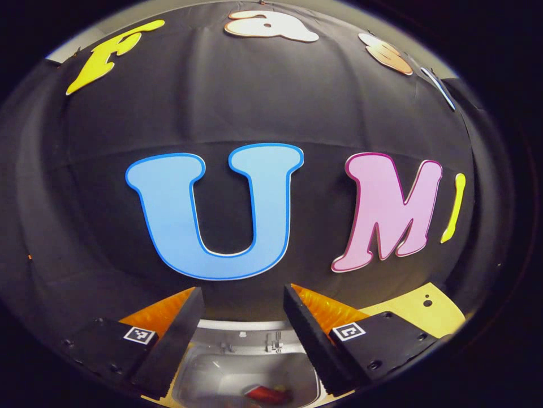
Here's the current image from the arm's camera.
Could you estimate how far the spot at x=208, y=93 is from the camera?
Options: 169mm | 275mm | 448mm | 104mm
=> 275mm
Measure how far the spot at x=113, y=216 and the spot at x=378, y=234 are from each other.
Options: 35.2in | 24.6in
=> 24.6in
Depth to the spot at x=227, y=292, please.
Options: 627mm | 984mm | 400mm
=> 400mm
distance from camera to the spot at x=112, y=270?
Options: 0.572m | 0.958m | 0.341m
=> 0.341m
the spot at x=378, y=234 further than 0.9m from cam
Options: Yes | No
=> No
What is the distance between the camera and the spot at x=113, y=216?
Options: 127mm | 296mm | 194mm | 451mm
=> 296mm
